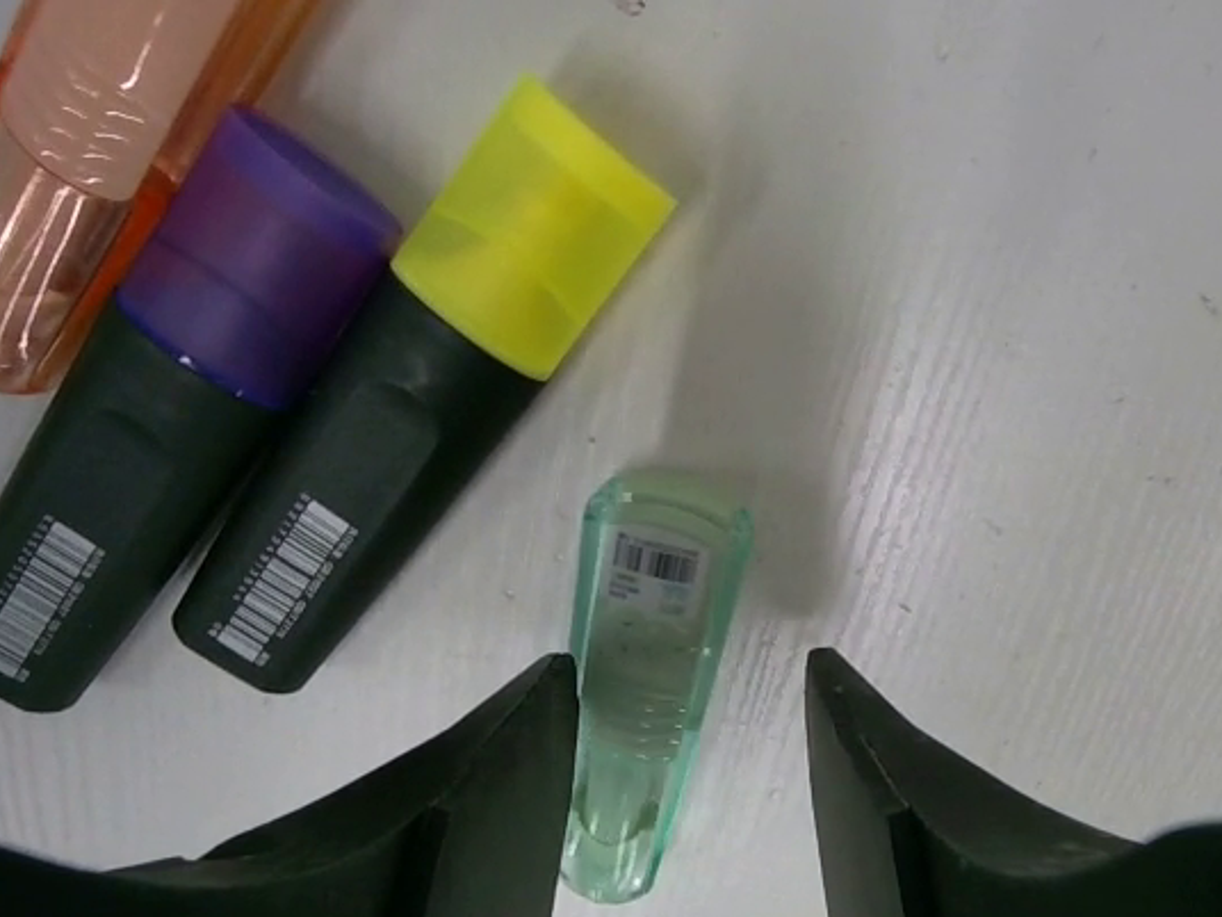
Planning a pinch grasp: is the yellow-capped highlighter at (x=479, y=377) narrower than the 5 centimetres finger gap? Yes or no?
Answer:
yes
